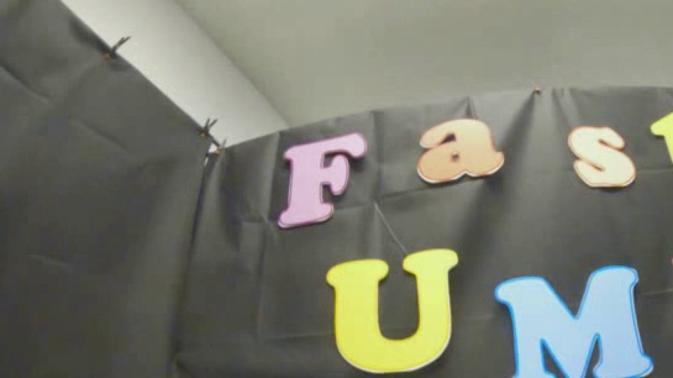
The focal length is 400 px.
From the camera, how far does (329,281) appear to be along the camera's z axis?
1.063 meters

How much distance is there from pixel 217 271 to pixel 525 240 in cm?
92.7

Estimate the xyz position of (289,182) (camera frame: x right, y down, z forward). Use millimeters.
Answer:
(-165, -32, 1390)

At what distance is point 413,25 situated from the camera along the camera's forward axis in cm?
254.3

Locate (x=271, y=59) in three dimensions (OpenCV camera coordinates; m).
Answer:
(-0.568, -1.182, 3.003)

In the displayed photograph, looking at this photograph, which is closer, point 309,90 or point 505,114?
point 505,114

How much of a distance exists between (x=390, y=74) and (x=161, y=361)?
2.640 meters

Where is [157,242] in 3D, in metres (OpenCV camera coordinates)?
(-0.596, 0.156, 1.206)

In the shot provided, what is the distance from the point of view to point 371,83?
3.055 m

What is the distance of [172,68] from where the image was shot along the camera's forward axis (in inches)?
93.41

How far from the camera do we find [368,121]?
1458 millimetres

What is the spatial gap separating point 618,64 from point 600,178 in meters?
1.964

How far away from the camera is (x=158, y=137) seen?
138.3 cm

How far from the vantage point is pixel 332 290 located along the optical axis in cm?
104.1

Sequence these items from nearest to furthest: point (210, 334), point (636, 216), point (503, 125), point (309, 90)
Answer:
point (636, 216) → point (210, 334) → point (503, 125) → point (309, 90)

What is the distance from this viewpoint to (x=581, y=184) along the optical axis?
3.135 ft

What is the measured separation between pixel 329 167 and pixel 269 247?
0.363 meters

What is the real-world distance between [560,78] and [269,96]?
2.288 m

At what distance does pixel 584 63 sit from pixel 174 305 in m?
2.868

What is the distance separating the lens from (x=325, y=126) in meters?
1.532

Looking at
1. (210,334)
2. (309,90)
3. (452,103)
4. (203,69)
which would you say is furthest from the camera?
(309,90)
